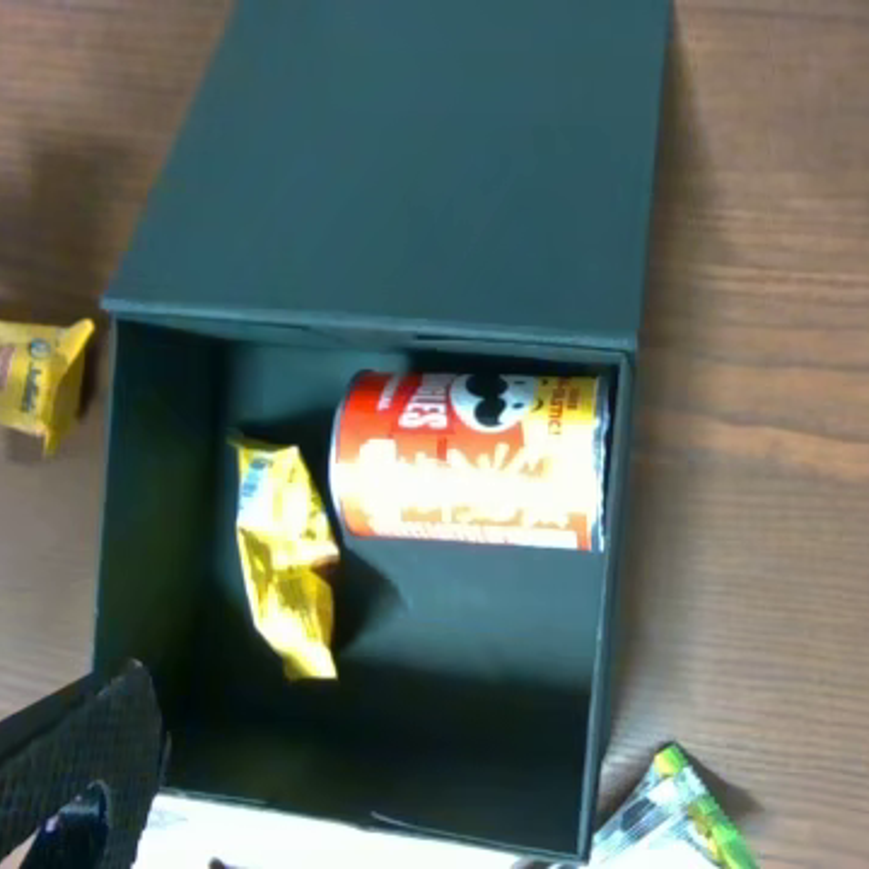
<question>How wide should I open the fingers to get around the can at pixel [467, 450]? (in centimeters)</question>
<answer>6.3 centimeters.</answer>
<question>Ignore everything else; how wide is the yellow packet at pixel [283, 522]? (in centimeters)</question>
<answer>4.0 centimeters.</answer>
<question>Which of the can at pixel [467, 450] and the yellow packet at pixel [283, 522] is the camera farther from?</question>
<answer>The yellow packet.</answer>
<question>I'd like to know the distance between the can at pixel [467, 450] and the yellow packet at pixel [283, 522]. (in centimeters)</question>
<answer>10.4 centimeters.</answer>
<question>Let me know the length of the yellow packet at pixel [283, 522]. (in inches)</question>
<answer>4.1 inches.</answer>
